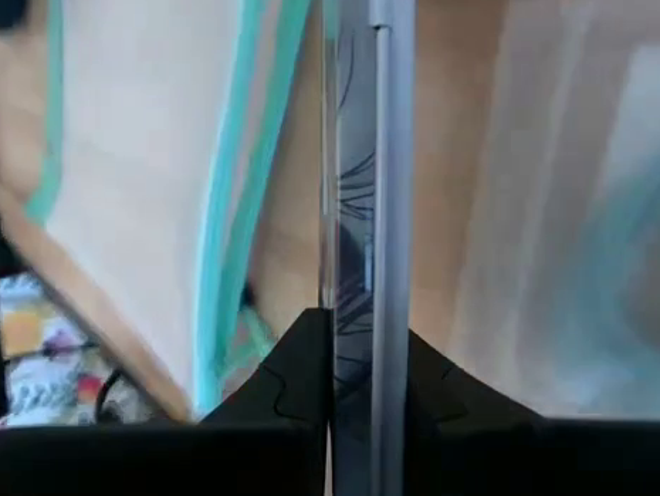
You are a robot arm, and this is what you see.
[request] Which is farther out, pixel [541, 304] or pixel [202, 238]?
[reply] Pixel [202, 238].
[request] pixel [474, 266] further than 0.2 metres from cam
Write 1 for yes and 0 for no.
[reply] 0
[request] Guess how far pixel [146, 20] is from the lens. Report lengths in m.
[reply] 0.223 metres.
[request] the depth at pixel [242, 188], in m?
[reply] 0.193 metres.
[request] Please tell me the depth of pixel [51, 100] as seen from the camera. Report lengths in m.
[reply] 0.321 metres.
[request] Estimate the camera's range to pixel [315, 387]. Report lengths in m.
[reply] 0.066 metres.
